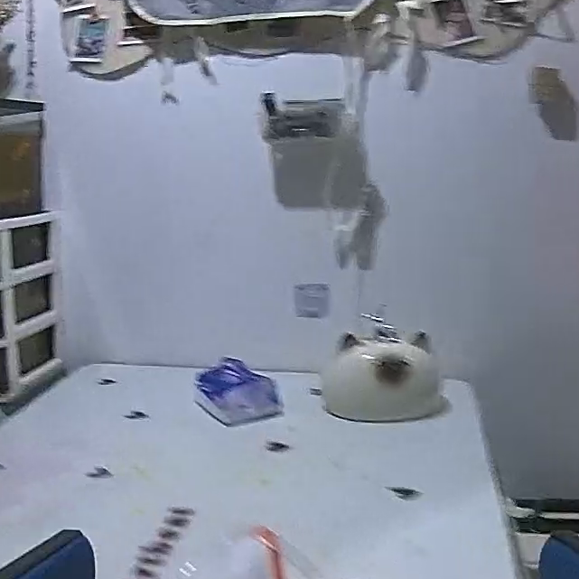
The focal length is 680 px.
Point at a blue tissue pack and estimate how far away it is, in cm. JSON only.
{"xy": [238, 388], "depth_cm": 93.9}
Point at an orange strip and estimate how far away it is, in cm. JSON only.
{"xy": [275, 574], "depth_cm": 53.9}
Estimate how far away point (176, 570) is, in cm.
60.6
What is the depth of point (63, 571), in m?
0.121
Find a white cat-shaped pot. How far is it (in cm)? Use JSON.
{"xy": [382, 386], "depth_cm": 93.7}
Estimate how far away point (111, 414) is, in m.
0.980
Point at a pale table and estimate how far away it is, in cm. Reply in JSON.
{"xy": [155, 471], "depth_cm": 80.7}
